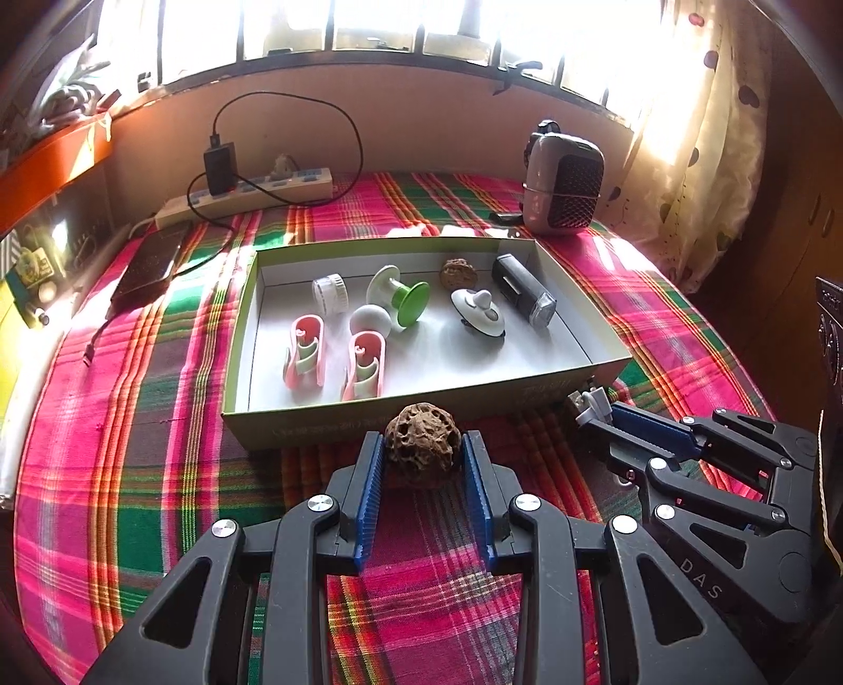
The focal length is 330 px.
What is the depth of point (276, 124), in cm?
36.5
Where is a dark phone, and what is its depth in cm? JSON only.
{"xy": [150, 264], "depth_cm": 23.9}
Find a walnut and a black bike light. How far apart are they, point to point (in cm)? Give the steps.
Walnut: pixel (459, 273), depth ≈ 24.2 cm
Black bike light: pixel (522, 290), depth ≈ 23.5 cm
Difference in the image plane ≈ 5.0 cm
Depth difference = 24.2 - 23.5 = 0.7 cm
Straight-line distance = sqrt(difference in the image plane^2 + depth difference^2) = sqrt(5.0^2 + 0.7^2) = 5.0 cm
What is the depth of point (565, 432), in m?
0.182
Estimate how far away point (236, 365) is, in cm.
15.4
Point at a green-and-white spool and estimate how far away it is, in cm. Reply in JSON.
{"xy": [403, 295], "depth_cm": 20.9}
